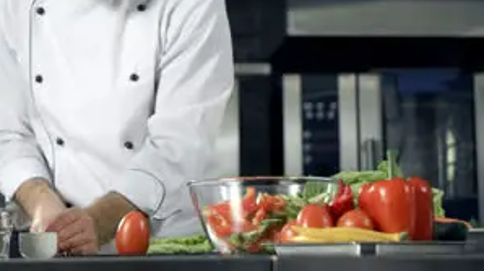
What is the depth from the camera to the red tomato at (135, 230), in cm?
280.3
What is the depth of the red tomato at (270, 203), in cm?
261.5
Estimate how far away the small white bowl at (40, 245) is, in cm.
270.5
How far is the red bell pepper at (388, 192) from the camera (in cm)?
249.7
